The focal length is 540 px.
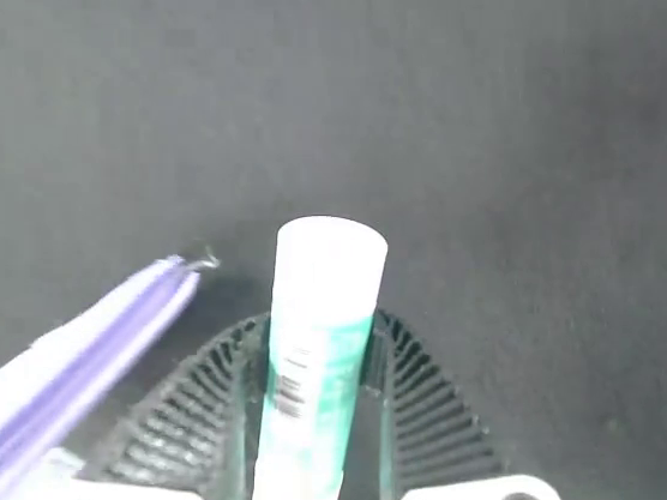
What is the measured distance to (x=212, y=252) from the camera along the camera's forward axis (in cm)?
27.9

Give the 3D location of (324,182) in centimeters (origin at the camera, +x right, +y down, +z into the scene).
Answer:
(-0.4, -3.2, 25.9)

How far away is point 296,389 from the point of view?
0.125 meters

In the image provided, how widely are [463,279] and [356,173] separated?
6.9 cm

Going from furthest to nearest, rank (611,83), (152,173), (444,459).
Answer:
1. (152,173)
2. (611,83)
3. (444,459)

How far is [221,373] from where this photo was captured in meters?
0.113

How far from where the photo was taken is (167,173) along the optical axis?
0.286 m

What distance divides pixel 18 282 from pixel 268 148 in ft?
0.576

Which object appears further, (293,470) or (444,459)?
(293,470)

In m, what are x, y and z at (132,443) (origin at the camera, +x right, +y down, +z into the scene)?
(-0.034, 0.032, 0.092)

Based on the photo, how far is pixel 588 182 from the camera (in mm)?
222

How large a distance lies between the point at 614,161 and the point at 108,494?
0.214 metres

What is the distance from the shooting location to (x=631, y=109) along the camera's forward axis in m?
0.216

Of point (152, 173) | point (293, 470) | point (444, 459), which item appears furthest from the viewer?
point (152, 173)

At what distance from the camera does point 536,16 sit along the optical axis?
0.225 meters

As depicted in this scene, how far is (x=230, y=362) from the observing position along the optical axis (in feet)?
0.386

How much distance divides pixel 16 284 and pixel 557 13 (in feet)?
1.040

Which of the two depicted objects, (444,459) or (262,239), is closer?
(444,459)

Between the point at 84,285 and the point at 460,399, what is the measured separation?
26.2cm

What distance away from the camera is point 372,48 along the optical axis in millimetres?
248

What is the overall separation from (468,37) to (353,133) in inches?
2.53

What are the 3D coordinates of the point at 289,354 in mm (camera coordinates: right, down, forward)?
(-10, 24, 123)
